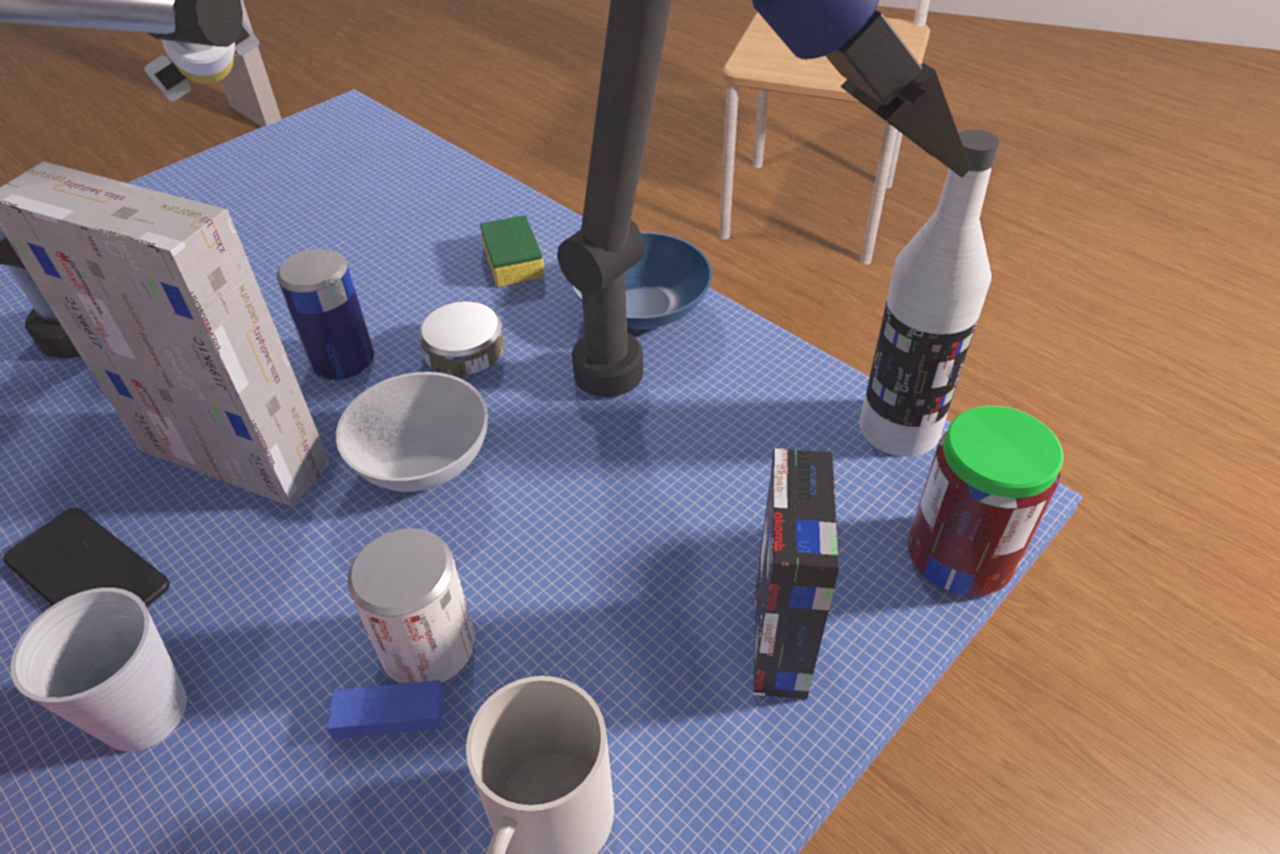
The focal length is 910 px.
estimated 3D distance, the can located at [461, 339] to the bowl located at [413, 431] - 11 cm.
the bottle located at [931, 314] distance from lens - 73 cm.
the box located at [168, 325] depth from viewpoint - 69 cm.
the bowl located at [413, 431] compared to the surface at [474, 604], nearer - The surface at [474, 604].
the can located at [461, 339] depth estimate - 92 cm.
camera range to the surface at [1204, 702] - 151 cm.
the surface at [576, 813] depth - 54 cm.
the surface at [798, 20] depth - 45 cm.
